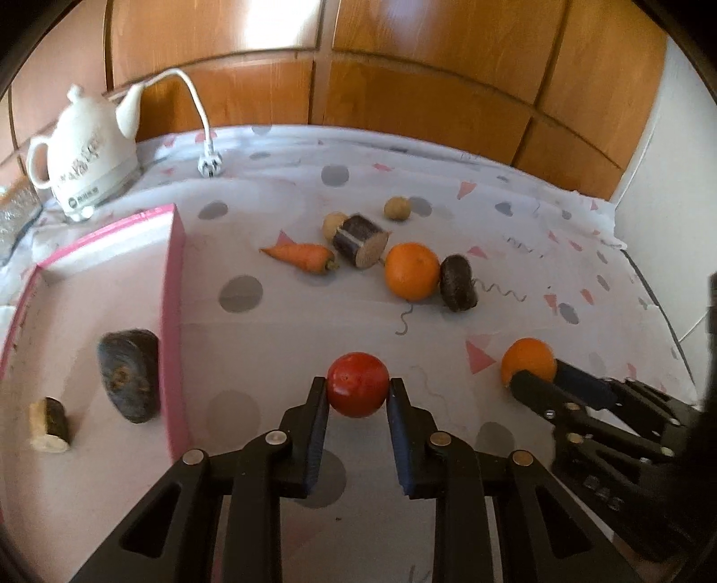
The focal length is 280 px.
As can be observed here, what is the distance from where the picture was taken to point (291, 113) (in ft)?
1.098

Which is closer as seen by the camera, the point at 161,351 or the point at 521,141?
the point at 161,351

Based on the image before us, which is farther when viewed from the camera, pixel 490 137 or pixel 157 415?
pixel 490 137

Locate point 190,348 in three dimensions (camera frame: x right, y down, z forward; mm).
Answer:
(-97, 21, 140)

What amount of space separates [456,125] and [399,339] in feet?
1.340

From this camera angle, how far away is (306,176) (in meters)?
0.266

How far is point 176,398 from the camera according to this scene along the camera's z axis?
0.109 meters

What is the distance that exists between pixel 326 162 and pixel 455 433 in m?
0.328

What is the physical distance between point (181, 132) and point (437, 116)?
0.422 meters

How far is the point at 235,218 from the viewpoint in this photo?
0.220 meters

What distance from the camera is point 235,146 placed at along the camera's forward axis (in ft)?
1.068

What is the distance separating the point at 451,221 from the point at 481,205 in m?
0.077

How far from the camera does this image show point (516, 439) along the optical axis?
0.136 m

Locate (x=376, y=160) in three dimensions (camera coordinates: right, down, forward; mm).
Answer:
(28, -209, 338)

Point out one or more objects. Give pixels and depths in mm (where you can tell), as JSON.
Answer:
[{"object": "red tomato", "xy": [356, 384], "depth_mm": 108}, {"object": "pink tray", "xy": [173, 287], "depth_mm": 147}, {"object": "cut dark cylinder", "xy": [360, 241], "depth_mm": 185}, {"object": "carrot", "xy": [300, 257], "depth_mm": 187}, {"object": "white kettle", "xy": [83, 157]}]

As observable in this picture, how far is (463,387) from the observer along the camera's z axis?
0.513ft

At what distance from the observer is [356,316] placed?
0.579 ft

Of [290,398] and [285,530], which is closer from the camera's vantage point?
[285,530]
